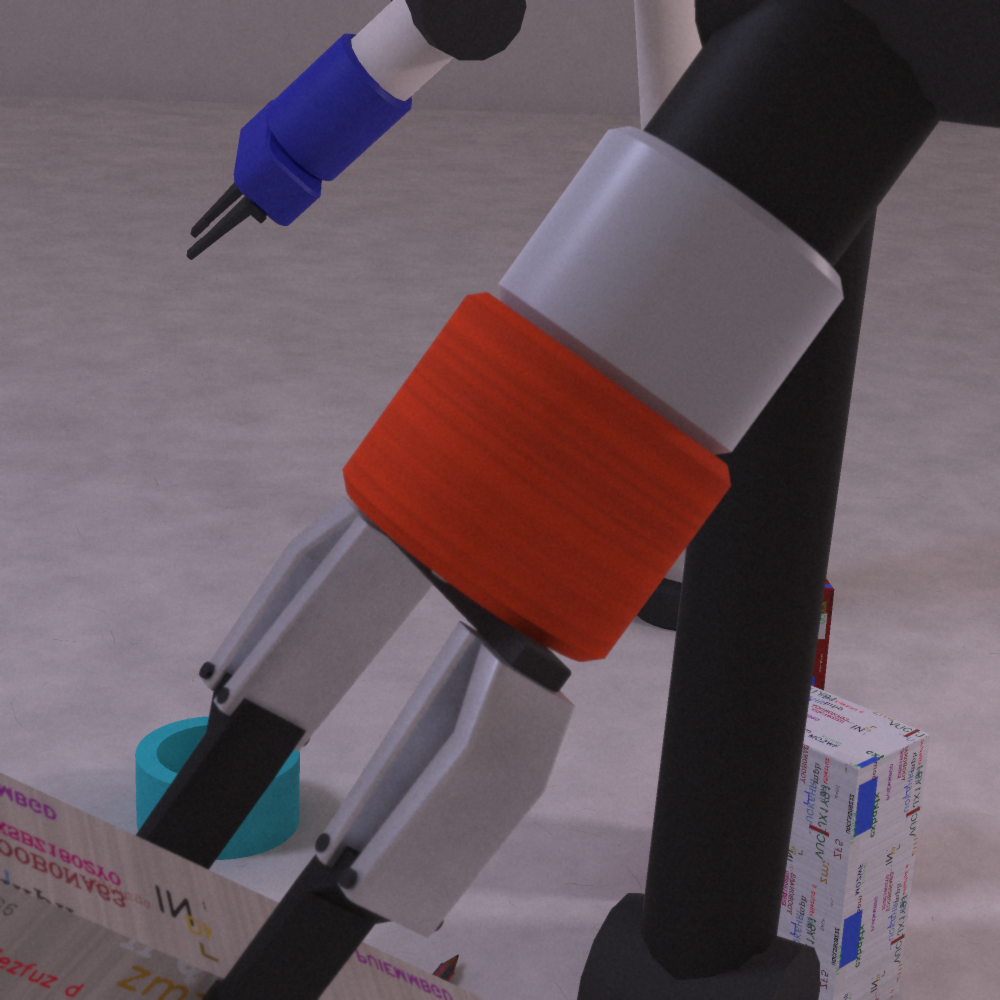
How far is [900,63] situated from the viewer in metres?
0.47

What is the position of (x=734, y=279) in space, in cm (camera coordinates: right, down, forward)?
(5.2, -4.8, 46.5)

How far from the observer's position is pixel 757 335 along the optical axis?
0.47 metres

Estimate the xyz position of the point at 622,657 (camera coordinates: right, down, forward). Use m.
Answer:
(0.092, 0.119, 1.598)

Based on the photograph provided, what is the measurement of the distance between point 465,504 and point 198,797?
0.12 m

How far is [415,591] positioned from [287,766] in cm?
79.0

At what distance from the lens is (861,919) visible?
1127 millimetres

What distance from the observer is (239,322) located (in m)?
2.45

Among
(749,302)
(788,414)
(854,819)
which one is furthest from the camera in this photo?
(854,819)

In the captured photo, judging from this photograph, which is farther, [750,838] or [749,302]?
[750,838]

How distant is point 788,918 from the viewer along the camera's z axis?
1140 millimetres

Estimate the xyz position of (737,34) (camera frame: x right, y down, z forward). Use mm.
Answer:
(54, -105, 478)

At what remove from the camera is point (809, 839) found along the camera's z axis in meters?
1.12

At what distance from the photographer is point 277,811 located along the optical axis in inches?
51.11

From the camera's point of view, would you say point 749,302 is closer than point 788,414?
Yes

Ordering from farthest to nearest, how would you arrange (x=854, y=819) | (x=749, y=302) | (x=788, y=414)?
(x=854, y=819) → (x=788, y=414) → (x=749, y=302)

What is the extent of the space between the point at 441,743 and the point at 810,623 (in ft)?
1.19

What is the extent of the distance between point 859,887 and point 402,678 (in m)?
0.51

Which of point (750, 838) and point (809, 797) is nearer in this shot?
point (750, 838)

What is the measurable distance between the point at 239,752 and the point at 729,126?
198 mm

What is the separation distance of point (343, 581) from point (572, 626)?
7.5 cm

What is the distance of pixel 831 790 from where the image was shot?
1099mm

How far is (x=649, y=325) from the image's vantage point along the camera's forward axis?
1.526 ft
